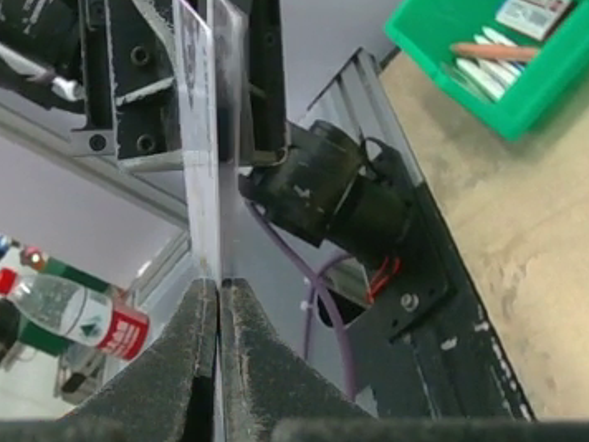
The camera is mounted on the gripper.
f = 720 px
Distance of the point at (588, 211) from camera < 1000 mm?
yes
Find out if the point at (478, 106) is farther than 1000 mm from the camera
no
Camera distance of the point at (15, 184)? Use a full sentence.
The depth of the point at (15, 184) is 1046 mm.
